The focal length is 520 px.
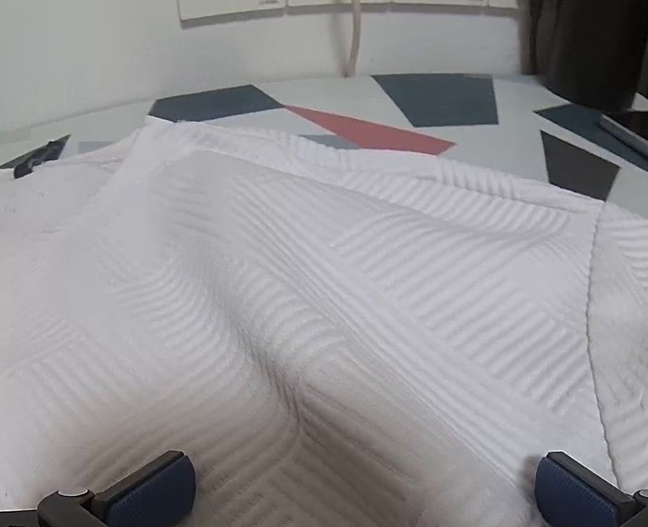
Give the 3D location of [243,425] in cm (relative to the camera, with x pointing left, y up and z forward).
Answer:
(2.5, -4.9, 15.8)

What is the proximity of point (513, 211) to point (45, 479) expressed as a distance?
0.754 ft

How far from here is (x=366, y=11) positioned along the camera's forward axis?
0.413 m

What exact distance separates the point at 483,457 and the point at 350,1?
14.98 inches

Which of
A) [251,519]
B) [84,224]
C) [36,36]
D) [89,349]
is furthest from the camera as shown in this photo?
[36,36]

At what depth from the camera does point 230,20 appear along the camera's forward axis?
402mm

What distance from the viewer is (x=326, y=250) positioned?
219mm

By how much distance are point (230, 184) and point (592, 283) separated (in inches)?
6.84

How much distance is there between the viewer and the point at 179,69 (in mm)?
419

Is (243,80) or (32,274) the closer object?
(32,274)

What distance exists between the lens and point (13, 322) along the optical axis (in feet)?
0.659

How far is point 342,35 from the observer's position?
42.3 cm

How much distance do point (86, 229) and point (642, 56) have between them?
435mm

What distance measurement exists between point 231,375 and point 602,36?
38.6 cm

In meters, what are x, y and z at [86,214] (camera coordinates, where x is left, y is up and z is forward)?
(0.130, 0.030, 0.273)

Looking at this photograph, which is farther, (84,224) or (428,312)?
(84,224)

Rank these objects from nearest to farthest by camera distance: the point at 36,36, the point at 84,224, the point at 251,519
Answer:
the point at 251,519 → the point at 84,224 → the point at 36,36

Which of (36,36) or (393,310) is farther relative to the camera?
(36,36)

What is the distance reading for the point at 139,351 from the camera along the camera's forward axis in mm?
186

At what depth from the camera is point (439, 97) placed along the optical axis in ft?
1.286

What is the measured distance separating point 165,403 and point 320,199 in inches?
4.70

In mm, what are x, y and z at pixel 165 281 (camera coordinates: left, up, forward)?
(67, -7, 218)

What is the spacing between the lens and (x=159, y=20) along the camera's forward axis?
15.43 inches
